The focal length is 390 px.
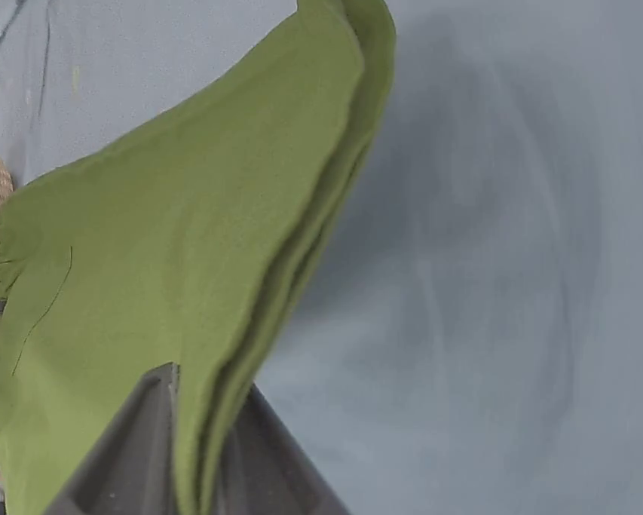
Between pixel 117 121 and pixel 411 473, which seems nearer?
pixel 411 473

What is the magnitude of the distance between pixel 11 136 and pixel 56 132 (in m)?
0.281

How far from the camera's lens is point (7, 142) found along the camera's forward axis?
0.553m

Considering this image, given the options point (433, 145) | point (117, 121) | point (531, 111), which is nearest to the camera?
point (531, 111)

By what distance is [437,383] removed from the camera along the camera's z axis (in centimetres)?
16.0

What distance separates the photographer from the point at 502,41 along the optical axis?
0.136m

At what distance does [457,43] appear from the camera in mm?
145

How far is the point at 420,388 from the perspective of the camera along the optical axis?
16.4 cm

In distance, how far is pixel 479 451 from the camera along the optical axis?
0.150 m

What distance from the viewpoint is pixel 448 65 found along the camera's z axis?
14.9 cm

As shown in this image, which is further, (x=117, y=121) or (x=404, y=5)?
(x=117, y=121)

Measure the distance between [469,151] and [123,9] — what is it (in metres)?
0.340

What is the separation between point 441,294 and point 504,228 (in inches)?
1.33

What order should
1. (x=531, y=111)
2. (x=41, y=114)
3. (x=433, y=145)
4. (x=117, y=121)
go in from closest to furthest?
1. (x=531, y=111)
2. (x=433, y=145)
3. (x=117, y=121)
4. (x=41, y=114)

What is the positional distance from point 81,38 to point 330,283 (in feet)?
1.378

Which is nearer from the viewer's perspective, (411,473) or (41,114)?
(411,473)

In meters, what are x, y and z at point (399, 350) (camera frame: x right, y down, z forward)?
(0.033, 0.038, 0.168)

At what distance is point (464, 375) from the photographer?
15.4 cm

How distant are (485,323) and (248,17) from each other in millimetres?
201

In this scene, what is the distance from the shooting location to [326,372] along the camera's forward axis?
0.188 meters

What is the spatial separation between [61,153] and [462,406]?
45.1 centimetres

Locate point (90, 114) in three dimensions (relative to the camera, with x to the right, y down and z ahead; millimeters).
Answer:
(-228, -140, 327)

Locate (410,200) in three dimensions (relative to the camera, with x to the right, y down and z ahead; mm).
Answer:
(36, -22, 163)
